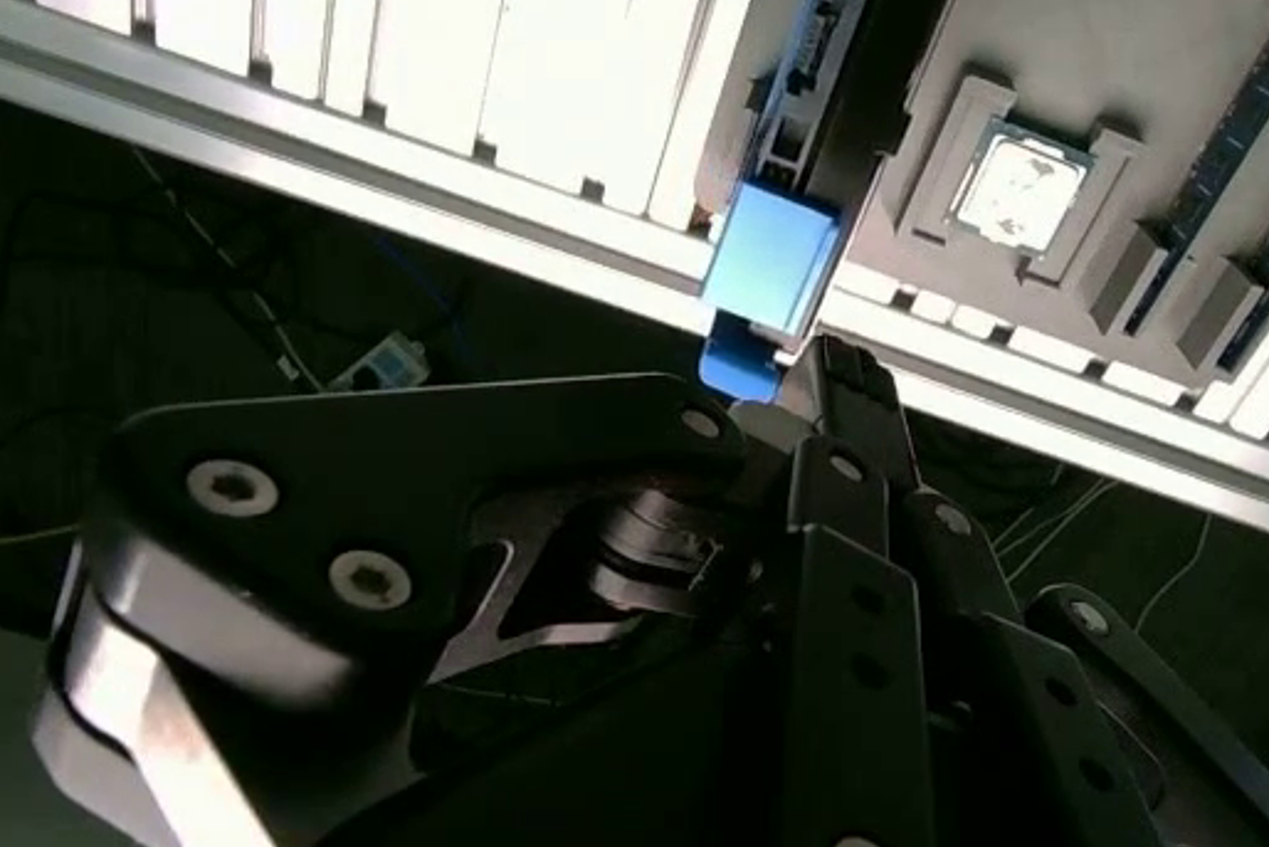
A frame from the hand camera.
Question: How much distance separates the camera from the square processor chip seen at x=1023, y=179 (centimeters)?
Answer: 31.8 centimeters from the camera.

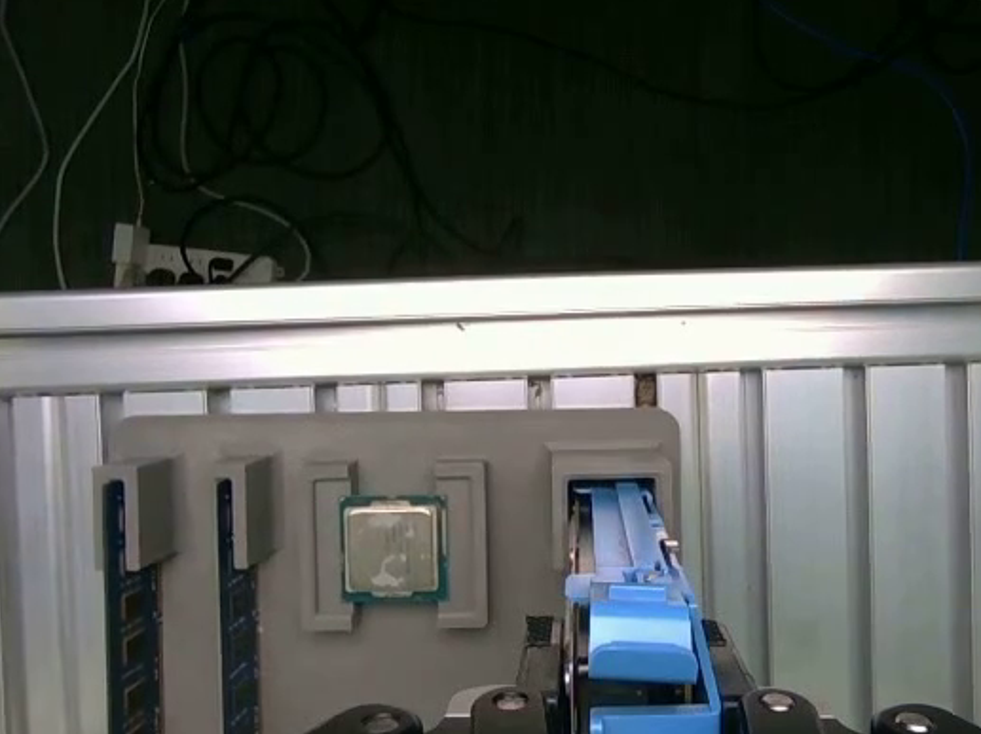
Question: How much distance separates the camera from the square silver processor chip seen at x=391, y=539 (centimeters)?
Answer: 26.1 centimeters from the camera.

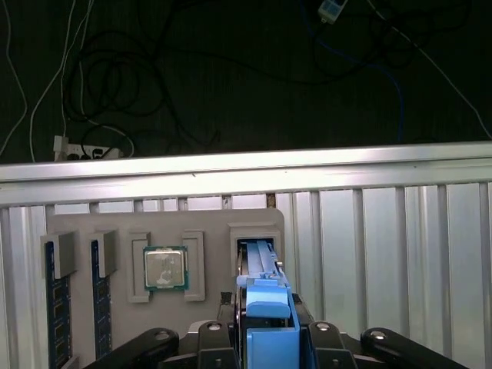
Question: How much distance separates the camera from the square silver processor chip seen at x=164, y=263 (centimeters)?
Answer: 25.4 centimeters from the camera.

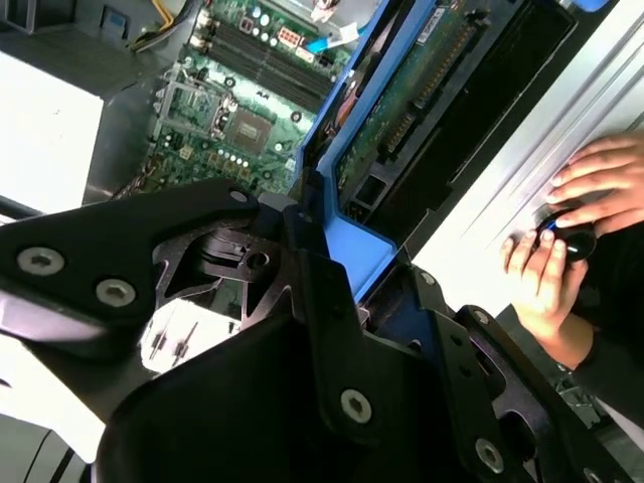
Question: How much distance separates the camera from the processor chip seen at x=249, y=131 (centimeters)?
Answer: 42.3 centimeters from the camera.

